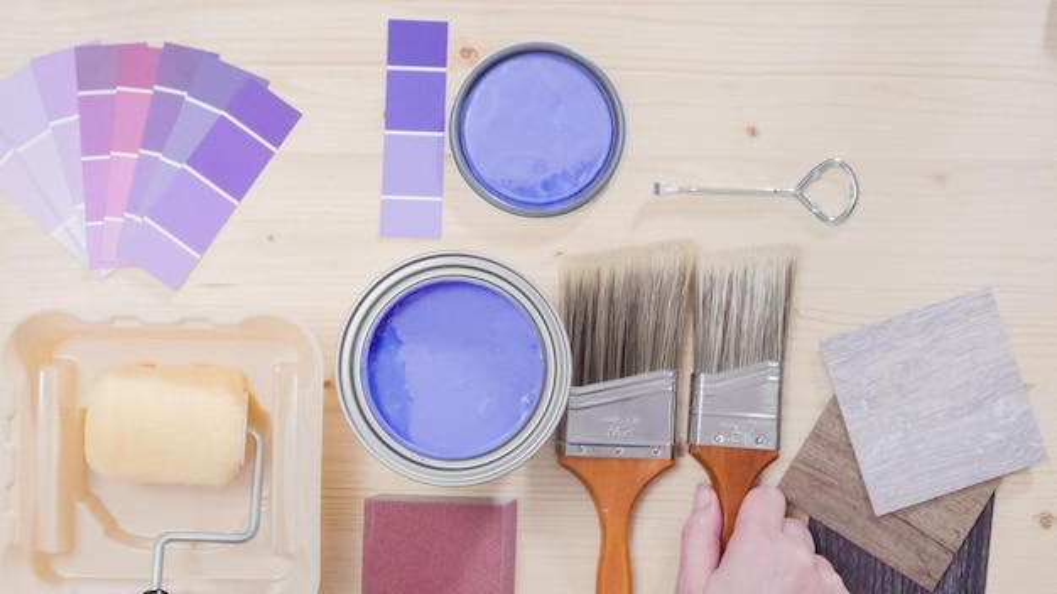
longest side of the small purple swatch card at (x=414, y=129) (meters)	0.114
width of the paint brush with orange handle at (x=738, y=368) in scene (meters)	0.044
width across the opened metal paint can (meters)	0.114
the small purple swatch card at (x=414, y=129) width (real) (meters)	0.030
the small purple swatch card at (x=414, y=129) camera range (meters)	0.899
